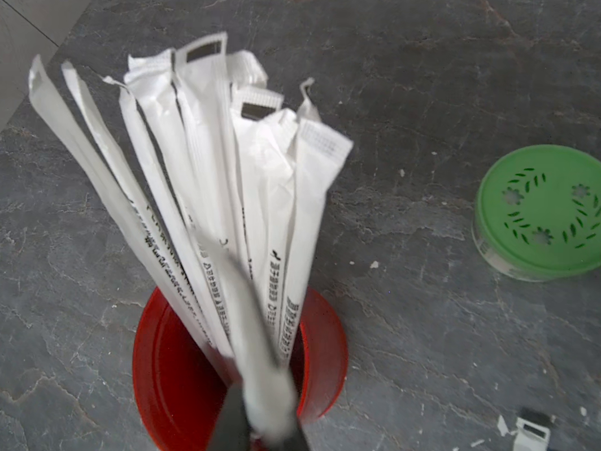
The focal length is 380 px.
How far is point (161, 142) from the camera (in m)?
0.12
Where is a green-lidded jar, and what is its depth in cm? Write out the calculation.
Pixel: (552, 202)
Endpoints: (551, 144), (551, 278)
Span in the image = 278 - 144 = 134 px
Physical span: about 6.9 cm
Distance from the camera = focal length * physical span / span in the image = 380 * 6.9 / 134 = 19.6 cm
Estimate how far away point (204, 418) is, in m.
0.22
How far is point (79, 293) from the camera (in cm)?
36.6
